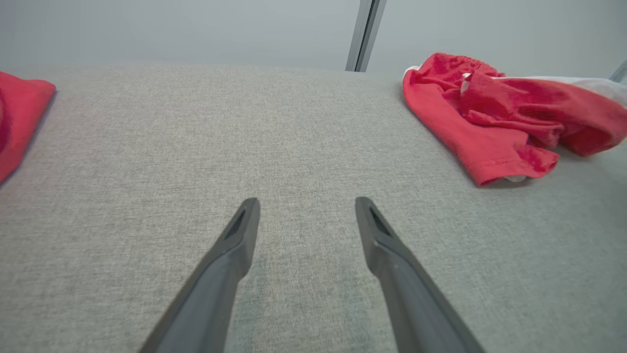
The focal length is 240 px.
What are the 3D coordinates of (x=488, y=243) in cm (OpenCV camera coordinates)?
(12.3, 3.9, 16.5)

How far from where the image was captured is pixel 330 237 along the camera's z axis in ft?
0.483

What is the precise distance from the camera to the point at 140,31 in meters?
0.515

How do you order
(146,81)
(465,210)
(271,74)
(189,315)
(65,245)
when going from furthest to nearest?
(271,74), (146,81), (465,210), (65,245), (189,315)

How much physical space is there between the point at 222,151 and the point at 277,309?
12.3 cm

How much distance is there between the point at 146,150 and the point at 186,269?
0.106m

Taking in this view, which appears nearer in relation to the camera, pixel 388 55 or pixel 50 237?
pixel 50 237

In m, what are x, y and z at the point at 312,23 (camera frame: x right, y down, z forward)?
(-0.001, -0.406, 0.578)

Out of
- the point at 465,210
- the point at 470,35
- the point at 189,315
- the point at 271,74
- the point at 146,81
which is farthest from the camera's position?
the point at 470,35

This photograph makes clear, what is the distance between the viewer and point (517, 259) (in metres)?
0.161

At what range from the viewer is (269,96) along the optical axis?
0.261 metres

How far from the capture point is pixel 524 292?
0.478 ft

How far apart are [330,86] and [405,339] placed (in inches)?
11.86

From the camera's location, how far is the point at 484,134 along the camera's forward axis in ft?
0.741

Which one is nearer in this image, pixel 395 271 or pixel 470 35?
pixel 395 271

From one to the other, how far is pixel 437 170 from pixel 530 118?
0.136 m

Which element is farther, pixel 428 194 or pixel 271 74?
pixel 271 74

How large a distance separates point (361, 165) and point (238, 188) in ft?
0.321

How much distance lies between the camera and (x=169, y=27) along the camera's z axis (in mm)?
522

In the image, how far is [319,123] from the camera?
230 millimetres

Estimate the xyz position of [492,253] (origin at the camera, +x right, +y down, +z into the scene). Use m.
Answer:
(0.122, 0.044, 0.160)

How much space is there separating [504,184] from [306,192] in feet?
0.606

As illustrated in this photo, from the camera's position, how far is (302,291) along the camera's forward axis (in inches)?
4.92
